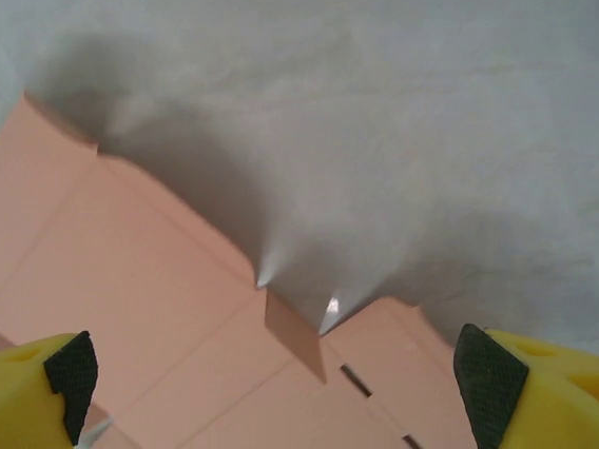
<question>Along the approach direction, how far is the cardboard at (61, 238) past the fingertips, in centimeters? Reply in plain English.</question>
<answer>Along the gripper's pointing direction, the cardboard at (61, 238) lies ahead of the fingertips by 13 centimeters.</answer>
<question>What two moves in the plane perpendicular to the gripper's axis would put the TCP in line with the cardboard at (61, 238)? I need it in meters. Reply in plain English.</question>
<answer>To line the gripper up with the cardboard at (61, 238) in its own frame, it should move 0.12 meters to the left and 0.05 meters down.</answer>
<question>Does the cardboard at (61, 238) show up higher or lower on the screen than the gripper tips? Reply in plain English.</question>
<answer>The cardboard at (61, 238) is higher in the photo.</answer>
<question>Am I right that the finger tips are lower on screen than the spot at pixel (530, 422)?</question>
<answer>No.</answer>
